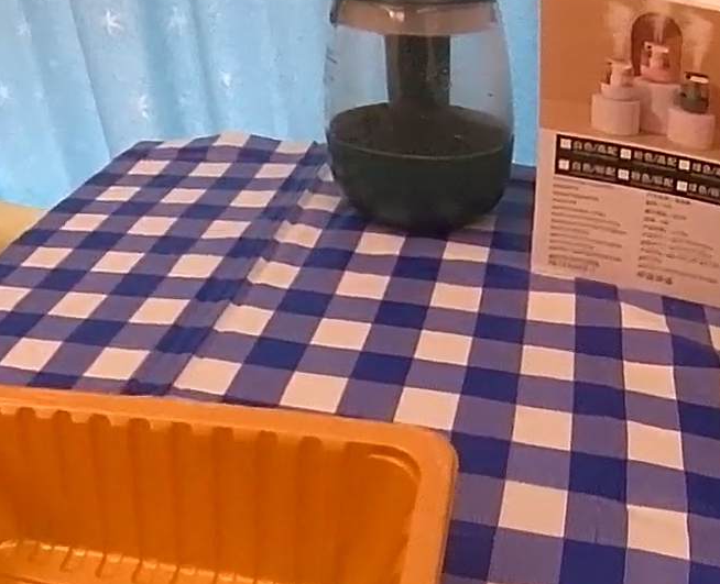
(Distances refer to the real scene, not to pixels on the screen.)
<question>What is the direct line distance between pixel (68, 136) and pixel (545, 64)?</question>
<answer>85.4 cm.</answer>
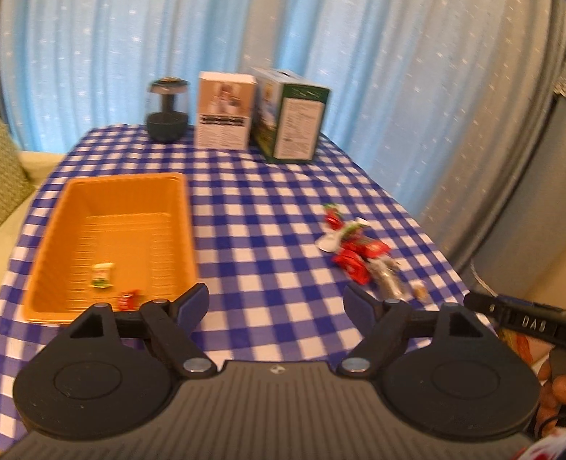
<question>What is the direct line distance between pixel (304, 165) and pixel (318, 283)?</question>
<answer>37.0 cm.</answer>
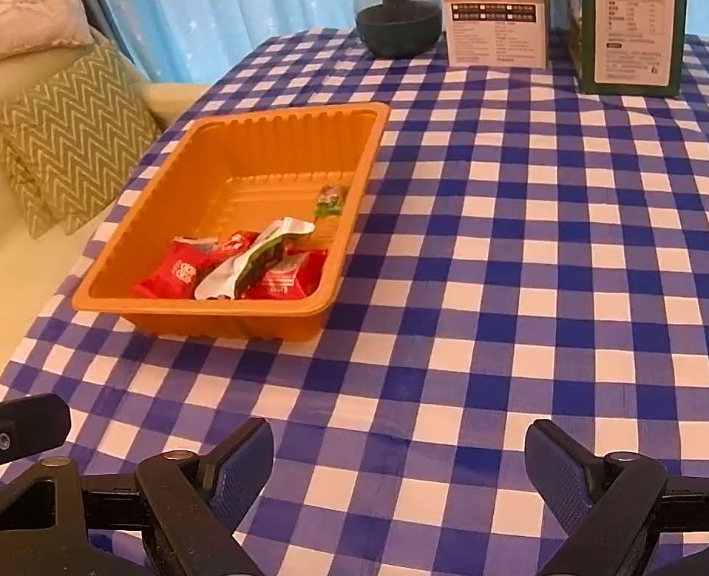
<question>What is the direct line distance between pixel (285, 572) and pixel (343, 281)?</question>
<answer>23.5 cm.</answer>
